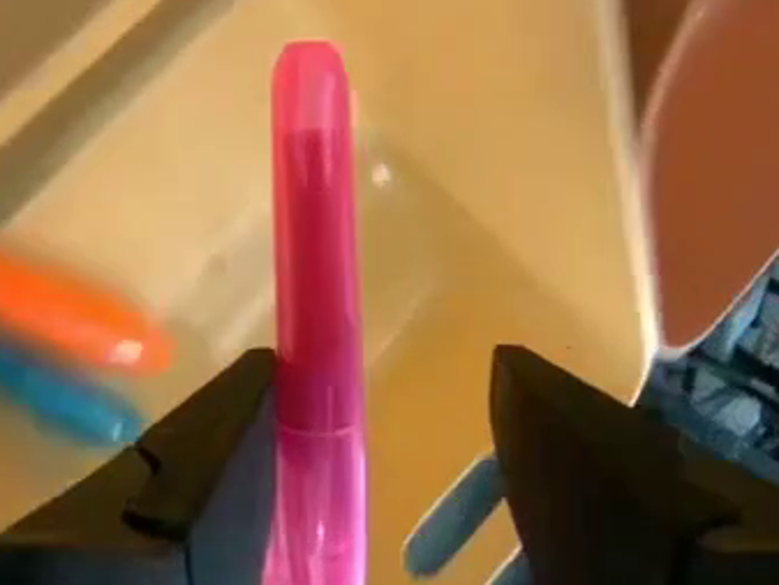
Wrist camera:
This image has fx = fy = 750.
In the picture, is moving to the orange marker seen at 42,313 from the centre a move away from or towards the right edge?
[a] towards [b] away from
b
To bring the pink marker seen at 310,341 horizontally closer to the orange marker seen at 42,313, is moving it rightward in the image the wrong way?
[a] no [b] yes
b
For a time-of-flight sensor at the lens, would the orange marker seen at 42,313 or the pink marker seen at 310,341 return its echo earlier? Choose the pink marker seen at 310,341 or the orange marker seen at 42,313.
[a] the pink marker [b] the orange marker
a
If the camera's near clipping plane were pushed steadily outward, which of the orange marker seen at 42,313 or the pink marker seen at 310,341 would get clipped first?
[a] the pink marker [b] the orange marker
a
